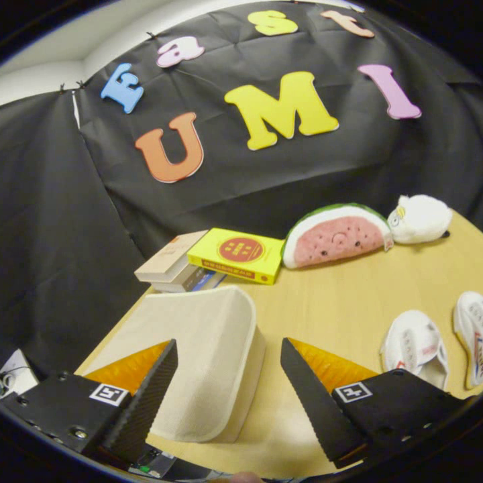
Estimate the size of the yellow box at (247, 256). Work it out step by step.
Real size ≈ 27.3 cm
Endpoints: (191, 246), (281, 263)
Size in the image = sqrt((281 - 191)^2 + (263 - 246)^2) = 92 px
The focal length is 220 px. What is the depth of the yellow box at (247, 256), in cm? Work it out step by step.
Distance from the camera = focal length * real size / size in the image = 220 * 27.3 / 92 = 65.3 cm
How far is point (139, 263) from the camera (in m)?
1.086
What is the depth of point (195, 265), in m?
0.651
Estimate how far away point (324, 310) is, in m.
0.400
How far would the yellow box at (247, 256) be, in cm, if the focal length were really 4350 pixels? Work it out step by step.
Distance from the camera = focal length * real size / size in the image = 4350 * 27.3 / 92 = 1290.8 cm
